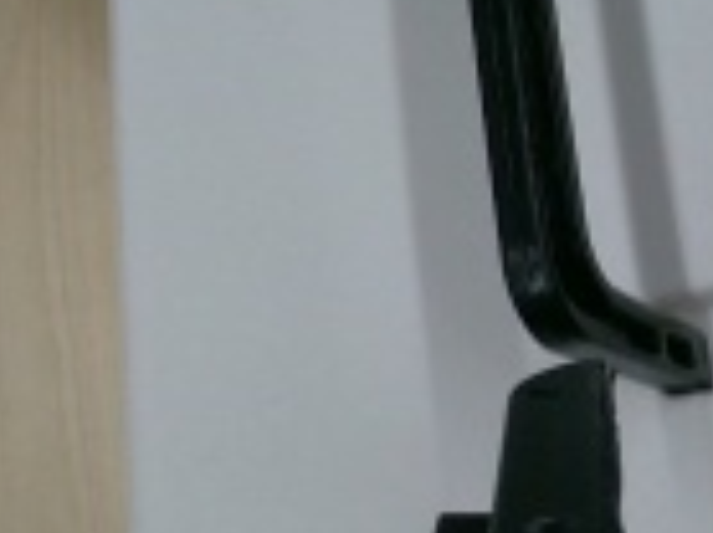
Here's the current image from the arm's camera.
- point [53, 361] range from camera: 35 cm
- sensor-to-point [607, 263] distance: 17 cm
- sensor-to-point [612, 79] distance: 18 cm
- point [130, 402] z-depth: 17 cm
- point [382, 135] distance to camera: 18 cm
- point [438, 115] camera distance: 18 cm
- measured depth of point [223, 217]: 18 cm
